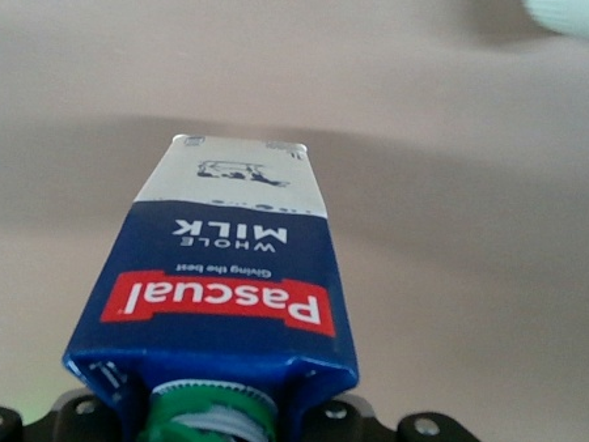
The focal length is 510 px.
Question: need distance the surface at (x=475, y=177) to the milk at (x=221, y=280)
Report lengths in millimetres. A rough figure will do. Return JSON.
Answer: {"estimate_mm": 309}

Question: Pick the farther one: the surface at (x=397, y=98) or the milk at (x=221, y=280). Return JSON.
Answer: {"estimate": "surface at (x=397, y=98)"}

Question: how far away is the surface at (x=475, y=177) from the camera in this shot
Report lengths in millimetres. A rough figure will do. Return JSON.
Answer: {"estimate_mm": 402}

